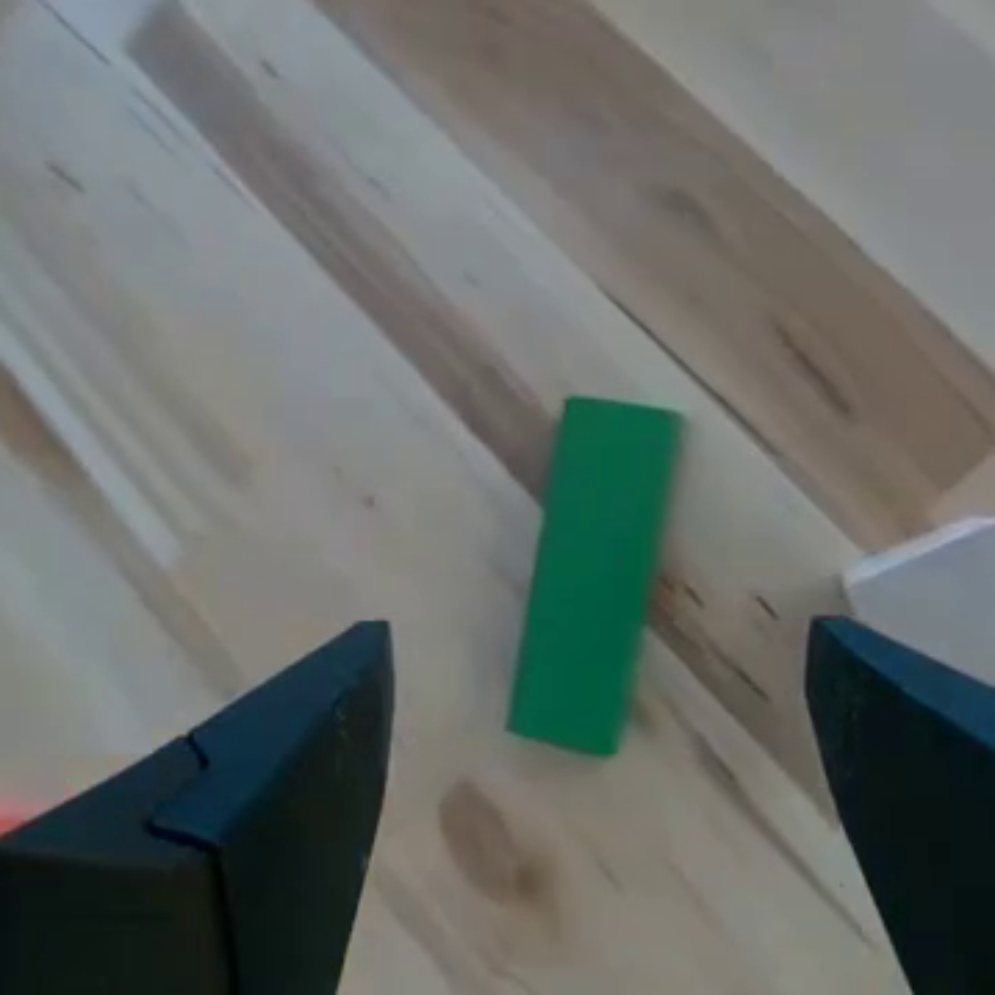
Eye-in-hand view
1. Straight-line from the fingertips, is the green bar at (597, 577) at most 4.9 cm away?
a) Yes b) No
b
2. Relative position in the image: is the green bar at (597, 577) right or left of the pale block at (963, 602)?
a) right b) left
b
